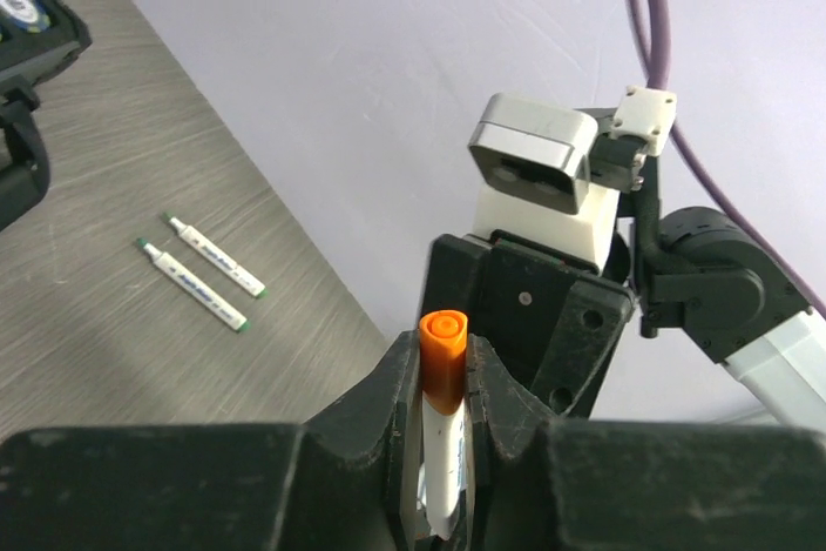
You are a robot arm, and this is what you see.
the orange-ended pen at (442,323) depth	13.4cm
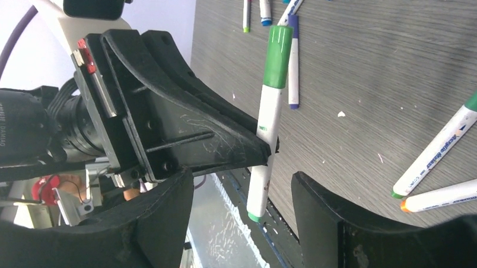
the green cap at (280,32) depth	12.4cm
